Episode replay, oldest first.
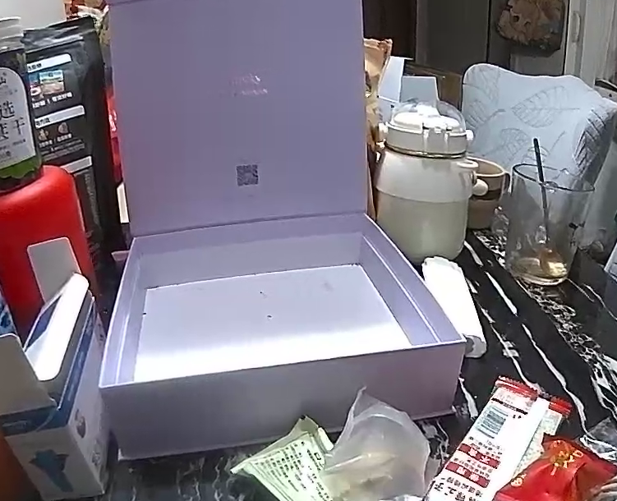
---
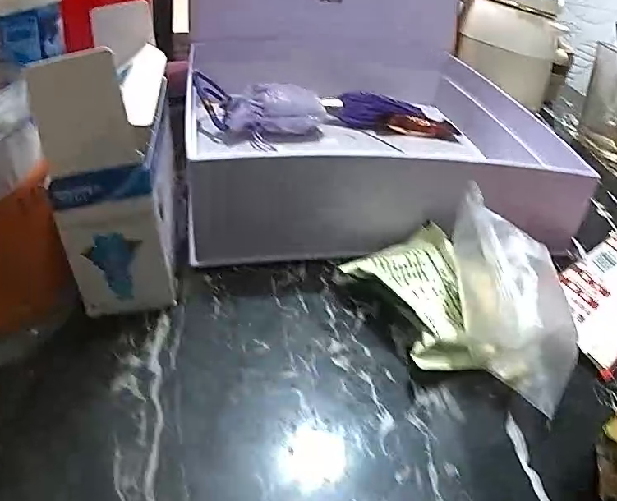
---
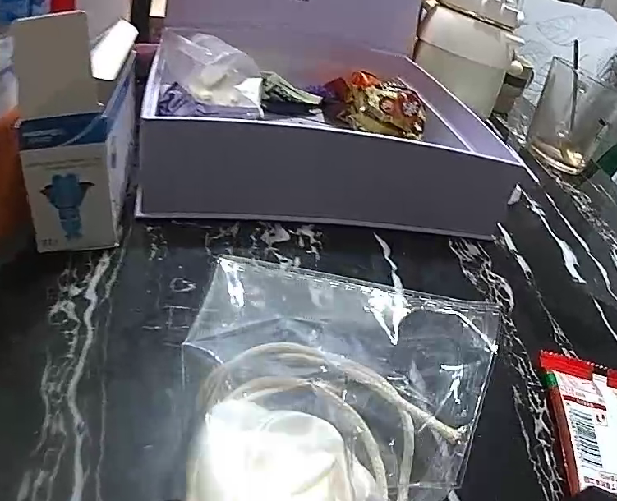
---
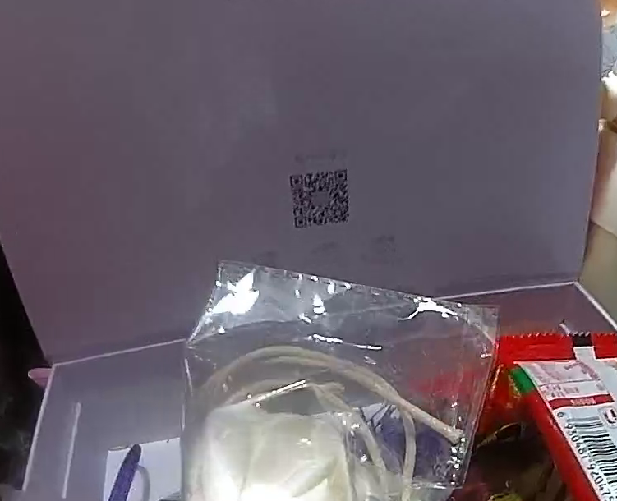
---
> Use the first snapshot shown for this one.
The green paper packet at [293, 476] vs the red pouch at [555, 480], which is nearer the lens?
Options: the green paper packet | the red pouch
the red pouch
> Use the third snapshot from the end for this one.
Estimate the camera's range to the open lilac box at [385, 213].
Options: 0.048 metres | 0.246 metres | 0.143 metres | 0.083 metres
0.246 metres
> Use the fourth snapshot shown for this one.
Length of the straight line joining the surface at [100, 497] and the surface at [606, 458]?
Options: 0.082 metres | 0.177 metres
0.177 metres
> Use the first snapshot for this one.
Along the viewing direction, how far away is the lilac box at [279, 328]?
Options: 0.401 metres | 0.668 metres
0.401 metres
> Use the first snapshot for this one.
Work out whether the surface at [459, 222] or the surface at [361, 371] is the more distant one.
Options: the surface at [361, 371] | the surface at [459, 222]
the surface at [459, 222]
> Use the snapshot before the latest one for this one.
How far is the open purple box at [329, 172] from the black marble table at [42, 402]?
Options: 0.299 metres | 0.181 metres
0.181 metres
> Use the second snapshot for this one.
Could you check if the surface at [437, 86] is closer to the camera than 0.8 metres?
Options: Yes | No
Yes
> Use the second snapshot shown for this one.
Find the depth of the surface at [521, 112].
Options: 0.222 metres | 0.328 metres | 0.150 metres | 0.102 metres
0.328 metres
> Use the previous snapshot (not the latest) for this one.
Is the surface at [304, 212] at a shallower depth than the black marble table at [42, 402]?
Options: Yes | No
No
